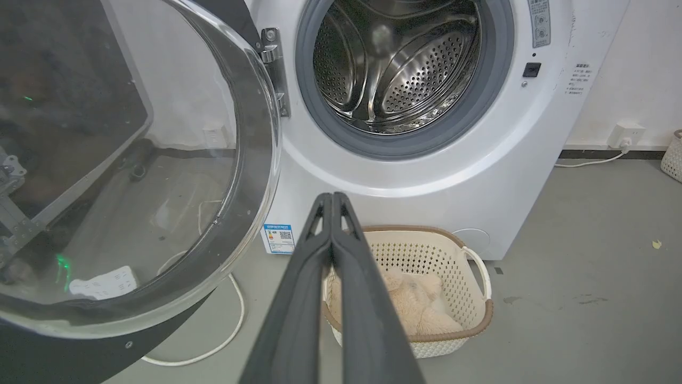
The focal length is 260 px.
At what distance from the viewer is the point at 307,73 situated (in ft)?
1.41

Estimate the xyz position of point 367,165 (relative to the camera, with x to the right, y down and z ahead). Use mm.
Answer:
(57, -38, 524)

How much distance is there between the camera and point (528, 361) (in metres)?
0.49

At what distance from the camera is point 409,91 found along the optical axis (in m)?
0.78

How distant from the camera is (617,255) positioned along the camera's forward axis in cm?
66.8

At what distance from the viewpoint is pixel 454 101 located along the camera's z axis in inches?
18.76

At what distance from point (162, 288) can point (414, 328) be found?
0.41 meters

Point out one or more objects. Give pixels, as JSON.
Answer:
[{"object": "door", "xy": [133, 159]}]

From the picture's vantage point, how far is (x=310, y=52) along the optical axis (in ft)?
1.34

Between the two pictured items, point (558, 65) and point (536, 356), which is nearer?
point (558, 65)

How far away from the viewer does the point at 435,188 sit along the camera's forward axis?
52.7 cm

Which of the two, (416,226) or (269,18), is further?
(416,226)

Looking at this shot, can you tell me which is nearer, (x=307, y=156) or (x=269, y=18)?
(x=269, y=18)

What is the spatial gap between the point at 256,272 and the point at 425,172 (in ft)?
1.60

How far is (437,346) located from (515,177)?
0.34m

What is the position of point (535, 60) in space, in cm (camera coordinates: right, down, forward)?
(30.1, -19.1, 38.9)

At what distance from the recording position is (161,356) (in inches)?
20.65

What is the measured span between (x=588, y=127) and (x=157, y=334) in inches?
55.17
